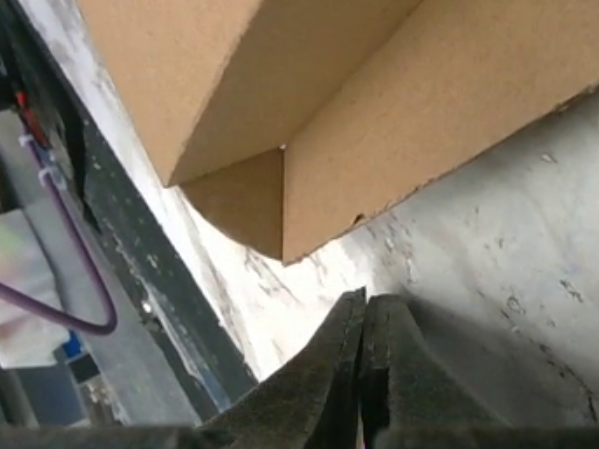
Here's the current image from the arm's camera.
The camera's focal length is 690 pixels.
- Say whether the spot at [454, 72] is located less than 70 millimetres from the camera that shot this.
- no
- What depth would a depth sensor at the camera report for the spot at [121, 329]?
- 538 millimetres
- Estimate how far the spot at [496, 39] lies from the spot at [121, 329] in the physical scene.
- 488 millimetres
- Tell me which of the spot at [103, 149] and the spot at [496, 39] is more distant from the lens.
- the spot at [103, 149]
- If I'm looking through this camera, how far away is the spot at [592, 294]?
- 96 millimetres
